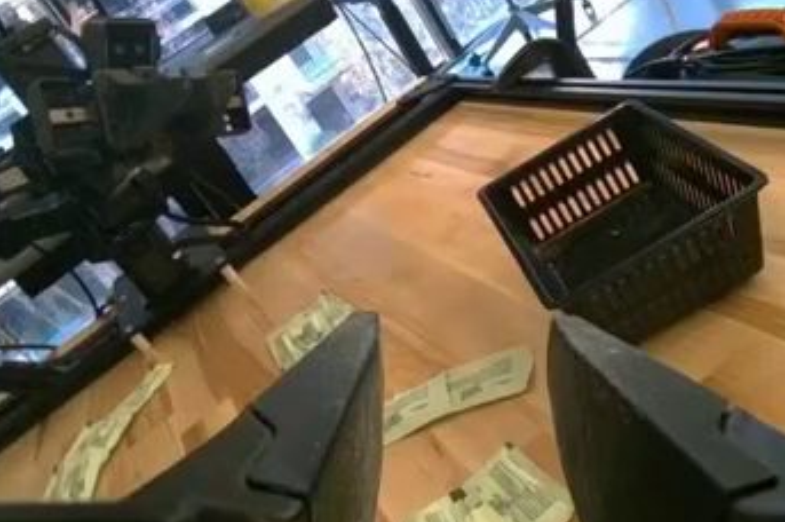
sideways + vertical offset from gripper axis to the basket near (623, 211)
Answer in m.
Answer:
0.124 to the right, 0.105 down
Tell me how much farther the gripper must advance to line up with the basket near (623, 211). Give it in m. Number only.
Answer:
0.337
